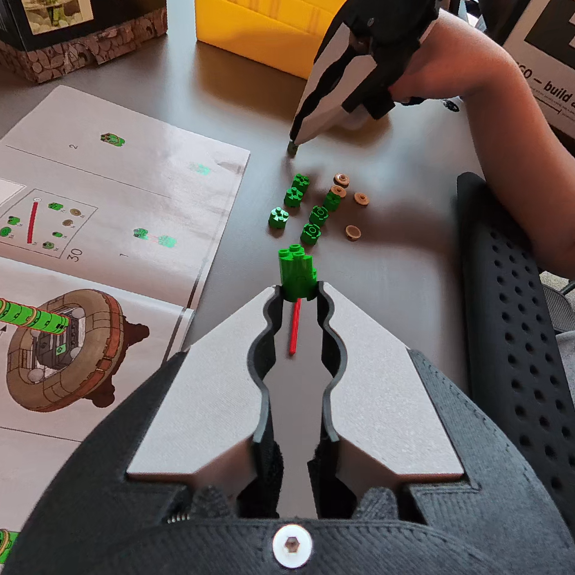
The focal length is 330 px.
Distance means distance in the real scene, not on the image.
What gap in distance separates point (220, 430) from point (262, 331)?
3.7cm

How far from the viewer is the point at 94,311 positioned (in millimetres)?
203

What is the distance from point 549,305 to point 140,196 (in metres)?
0.584

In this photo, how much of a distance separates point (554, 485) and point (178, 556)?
0.904ft

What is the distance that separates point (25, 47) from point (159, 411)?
361 millimetres

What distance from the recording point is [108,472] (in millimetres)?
63

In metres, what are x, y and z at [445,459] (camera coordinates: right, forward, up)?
(0.032, 0.062, -0.035)

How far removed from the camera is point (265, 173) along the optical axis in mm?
338

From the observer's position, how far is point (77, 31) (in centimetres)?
32.7

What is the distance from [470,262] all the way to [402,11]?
0.216 metres

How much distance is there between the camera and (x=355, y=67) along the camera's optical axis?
0.994ft

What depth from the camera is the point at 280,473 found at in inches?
7.33

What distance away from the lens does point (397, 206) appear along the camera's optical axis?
1.219 feet

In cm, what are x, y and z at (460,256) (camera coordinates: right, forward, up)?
(18.7, 35.2, 3.1)

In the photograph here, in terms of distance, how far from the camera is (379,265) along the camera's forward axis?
0.310 metres

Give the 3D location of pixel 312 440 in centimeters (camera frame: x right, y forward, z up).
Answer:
(1.6, 20.2, -9.9)

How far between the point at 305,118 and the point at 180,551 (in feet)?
1.159

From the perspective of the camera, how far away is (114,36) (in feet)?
1.186
